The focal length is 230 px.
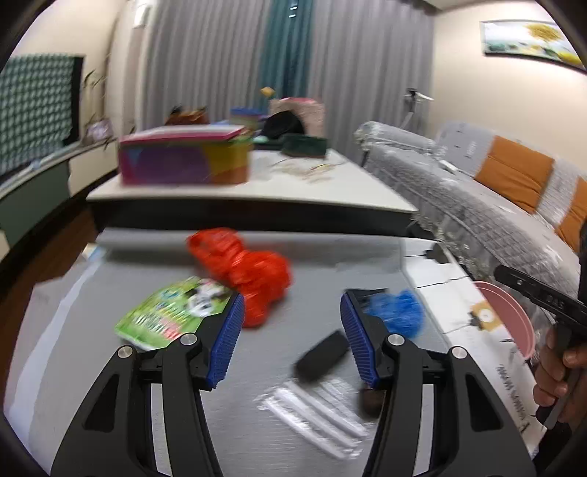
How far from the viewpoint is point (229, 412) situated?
151mm

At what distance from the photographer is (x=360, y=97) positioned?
1.827 meters

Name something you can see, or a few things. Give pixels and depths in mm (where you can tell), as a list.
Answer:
- green snack packet (172, 316): 200 mm
- grey worktop (73, 361)

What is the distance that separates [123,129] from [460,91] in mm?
2933

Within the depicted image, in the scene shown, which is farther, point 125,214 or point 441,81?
point 441,81

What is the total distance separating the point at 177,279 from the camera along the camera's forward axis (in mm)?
287

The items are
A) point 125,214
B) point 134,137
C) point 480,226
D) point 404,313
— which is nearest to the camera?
point 404,313

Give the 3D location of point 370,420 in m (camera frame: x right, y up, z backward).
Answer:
(0.072, -0.171, -0.153)

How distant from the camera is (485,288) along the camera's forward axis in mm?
410

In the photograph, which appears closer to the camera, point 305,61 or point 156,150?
point 156,150

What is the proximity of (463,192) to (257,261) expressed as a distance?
905 millimetres

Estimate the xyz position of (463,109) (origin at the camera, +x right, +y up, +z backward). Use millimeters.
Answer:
(1512, 1155, -1335)

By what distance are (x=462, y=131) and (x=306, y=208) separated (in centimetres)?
186.5

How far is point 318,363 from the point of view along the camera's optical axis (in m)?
0.172

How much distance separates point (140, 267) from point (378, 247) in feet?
1.254

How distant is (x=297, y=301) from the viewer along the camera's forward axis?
0.287 metres

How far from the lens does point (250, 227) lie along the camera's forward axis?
0.335 meters

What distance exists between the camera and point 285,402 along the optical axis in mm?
167
